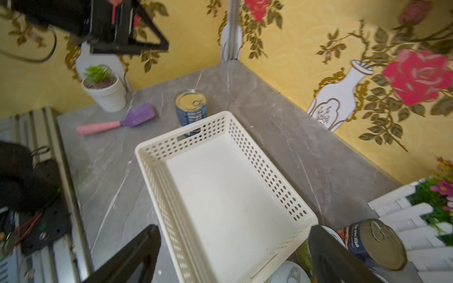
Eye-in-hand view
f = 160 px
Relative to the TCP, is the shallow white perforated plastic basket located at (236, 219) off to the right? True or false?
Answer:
true
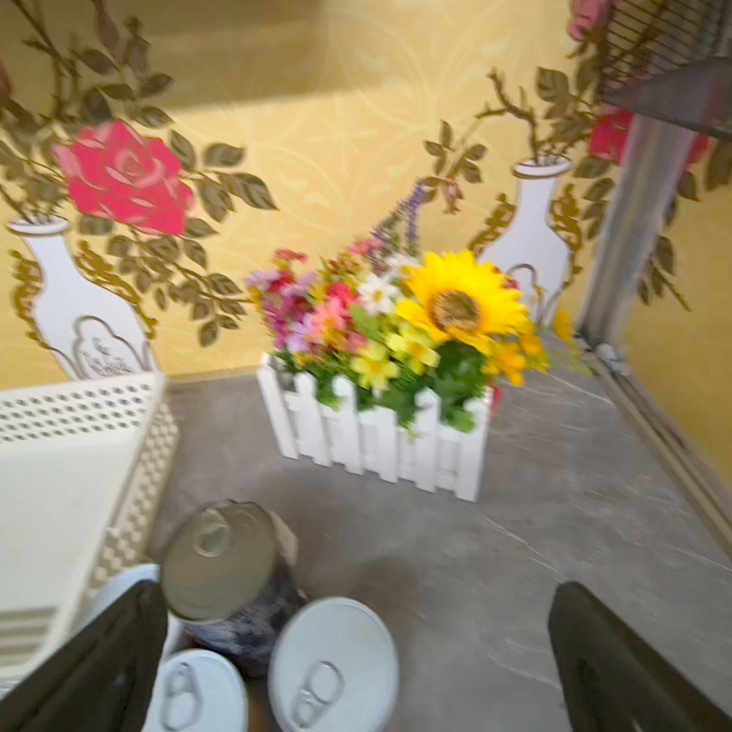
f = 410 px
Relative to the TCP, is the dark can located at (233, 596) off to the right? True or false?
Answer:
false
